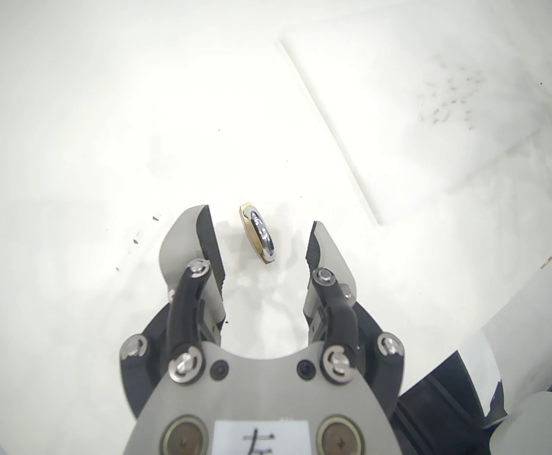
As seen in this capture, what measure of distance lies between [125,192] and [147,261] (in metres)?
0.058

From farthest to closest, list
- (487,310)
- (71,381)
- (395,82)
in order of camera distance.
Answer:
(487,310), (395,82), (71,381)

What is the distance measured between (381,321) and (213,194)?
195 mm

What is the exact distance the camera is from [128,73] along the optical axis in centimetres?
16.2

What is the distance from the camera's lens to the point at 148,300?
163mm

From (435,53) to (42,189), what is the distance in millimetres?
401

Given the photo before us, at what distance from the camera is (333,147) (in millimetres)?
186

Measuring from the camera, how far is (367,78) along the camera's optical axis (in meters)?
0.191

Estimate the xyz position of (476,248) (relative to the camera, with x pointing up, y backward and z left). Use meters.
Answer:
(-0.022, -0.211, -0.226)

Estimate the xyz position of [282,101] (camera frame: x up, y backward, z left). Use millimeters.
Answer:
(113, -180, -12)

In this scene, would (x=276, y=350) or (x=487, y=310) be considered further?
(x=487, y=310)

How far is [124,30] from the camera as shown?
162 millimetres

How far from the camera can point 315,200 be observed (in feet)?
0.602

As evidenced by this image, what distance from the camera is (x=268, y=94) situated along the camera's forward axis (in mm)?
178

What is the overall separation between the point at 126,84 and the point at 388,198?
25.1 centimetres

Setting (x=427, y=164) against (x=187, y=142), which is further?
(x=427, y=164)

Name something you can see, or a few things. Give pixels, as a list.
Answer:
- chrome shackle (257, 233)

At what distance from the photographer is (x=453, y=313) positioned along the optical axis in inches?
8.15
